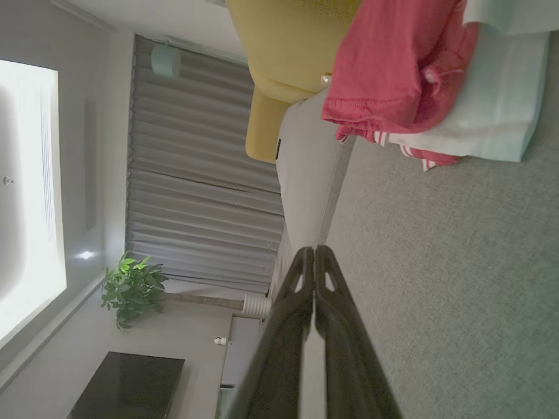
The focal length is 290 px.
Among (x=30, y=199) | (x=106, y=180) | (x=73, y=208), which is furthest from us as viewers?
(x=106, y=180)

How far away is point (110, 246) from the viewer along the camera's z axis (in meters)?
4.099

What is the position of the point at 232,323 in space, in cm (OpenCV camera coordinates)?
(-50.8, 124.9, 310.9)

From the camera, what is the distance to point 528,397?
102mm

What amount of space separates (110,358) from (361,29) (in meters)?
3.402

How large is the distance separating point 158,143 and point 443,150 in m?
3.998

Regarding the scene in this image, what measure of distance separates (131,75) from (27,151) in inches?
54.81

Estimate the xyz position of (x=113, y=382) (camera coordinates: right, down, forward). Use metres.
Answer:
(-1.447, 1.514, 2.515)

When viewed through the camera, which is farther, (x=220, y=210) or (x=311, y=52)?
(x=220, y=210)

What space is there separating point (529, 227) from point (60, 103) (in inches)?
142.81

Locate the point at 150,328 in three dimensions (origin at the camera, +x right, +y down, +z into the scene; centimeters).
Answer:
(-144.4, 134.3, 328.5)

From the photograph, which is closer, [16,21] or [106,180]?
[16,21]

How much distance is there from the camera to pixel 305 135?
39.87 inches

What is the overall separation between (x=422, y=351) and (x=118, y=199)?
14.108 feet

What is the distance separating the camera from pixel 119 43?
11.112ft

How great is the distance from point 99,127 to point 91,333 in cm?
229.4

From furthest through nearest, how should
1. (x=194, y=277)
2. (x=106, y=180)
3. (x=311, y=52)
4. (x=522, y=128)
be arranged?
(x=194, y=277), (x=106, y=180), (x=311, y=52), (x=522, y=128)

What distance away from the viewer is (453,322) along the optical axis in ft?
0.482

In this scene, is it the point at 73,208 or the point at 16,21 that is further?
the point at 73,208

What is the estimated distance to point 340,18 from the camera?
51.7 cm

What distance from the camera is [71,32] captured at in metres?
2.851

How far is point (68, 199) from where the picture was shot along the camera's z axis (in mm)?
3239

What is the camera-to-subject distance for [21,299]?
2811 mm
